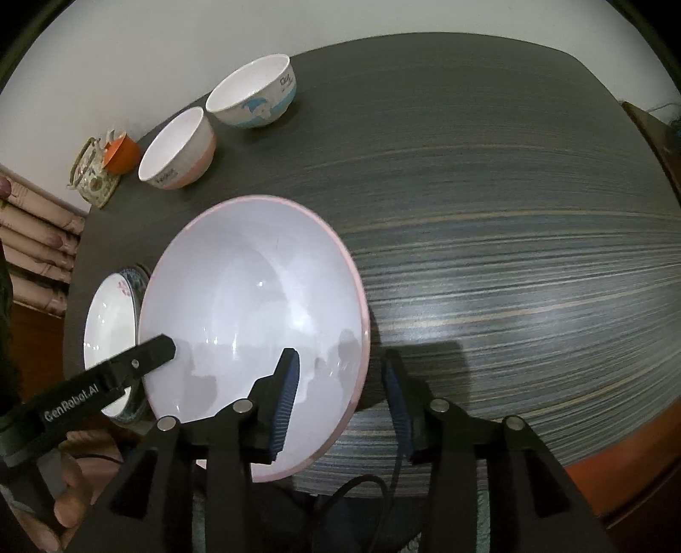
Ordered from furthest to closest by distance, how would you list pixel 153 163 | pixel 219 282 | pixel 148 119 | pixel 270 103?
pixel 148 119, pixel 153 163, pixel 270 103, pixel 219 282

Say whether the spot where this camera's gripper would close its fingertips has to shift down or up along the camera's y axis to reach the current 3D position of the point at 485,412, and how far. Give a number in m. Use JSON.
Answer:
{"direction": "down", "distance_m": 0.047}

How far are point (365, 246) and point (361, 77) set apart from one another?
0.240 metres

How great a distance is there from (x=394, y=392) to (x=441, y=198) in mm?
152

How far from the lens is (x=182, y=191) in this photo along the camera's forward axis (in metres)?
0.278

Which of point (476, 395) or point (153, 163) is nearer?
point (476, 395)

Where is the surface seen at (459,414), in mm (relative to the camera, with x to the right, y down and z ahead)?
(39, 41, 71)

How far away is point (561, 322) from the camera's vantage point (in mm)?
136

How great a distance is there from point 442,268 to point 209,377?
0.183 m

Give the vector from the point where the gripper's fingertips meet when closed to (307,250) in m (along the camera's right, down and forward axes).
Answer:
(-0.018, -0.056, 0.010)

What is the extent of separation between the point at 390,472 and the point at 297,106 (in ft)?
1.230

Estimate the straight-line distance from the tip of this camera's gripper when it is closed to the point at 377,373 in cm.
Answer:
5.0

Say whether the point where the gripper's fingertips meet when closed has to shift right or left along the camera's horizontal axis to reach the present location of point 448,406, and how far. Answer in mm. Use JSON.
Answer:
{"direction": "right", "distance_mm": 35}

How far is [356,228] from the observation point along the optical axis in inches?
7.73

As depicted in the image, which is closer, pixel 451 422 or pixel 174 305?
pixel 451 422

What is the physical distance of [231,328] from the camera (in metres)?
0.181

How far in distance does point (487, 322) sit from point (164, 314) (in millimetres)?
218

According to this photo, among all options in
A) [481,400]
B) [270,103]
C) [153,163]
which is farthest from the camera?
[153,163]

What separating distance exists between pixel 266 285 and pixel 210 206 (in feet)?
0.477

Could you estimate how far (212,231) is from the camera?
0.484 ft

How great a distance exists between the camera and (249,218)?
14.1 centimetres

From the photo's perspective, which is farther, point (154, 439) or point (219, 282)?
point (219, 282)

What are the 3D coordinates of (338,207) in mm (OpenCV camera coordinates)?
(0, -65, 206)

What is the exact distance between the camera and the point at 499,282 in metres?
0.158

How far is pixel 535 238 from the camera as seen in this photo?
15.5 centimetres

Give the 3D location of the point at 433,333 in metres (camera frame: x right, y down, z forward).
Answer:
(0.062, 0.030, 0.162)

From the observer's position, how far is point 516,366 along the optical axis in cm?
14.1
